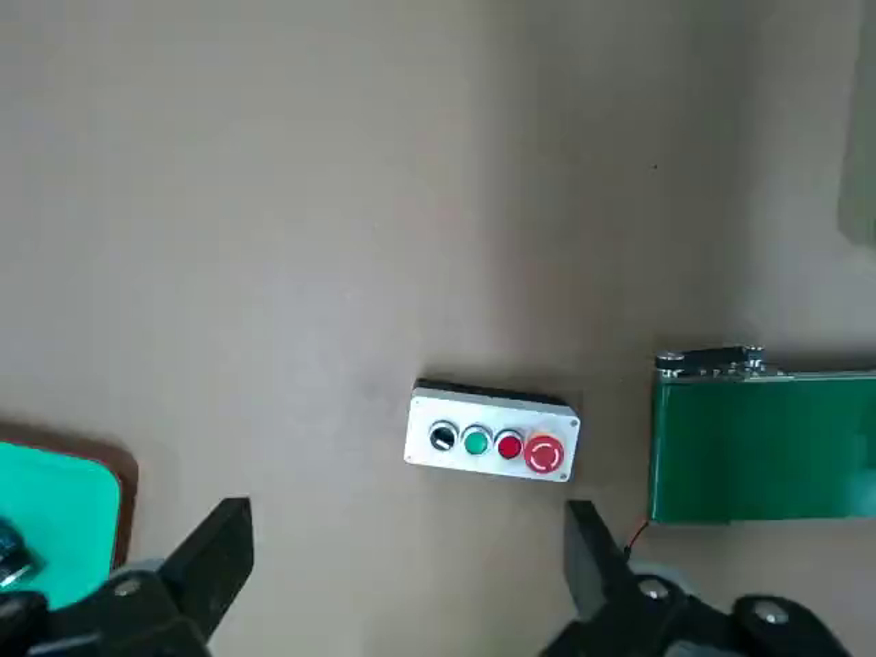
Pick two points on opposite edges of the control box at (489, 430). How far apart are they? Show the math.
Physical size ≈ 17.0 cm
Endpoints: (408, 420), (576, 442)
Apparent size = √((576 - 408)² + (442 - 420)²) = 169 px
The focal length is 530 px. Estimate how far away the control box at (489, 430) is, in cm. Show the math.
Distance = focal length · physical size / apparent size = 530 · 17.0 / 169 = 53.3 cm
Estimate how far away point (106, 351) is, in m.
0.581
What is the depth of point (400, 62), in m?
0.528
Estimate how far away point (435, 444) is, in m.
0.514
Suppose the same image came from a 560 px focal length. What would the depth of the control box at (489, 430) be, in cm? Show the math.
Distance = focal length · physical size / apparent size = 560 · 17.0 / 169 = 56.3 cm
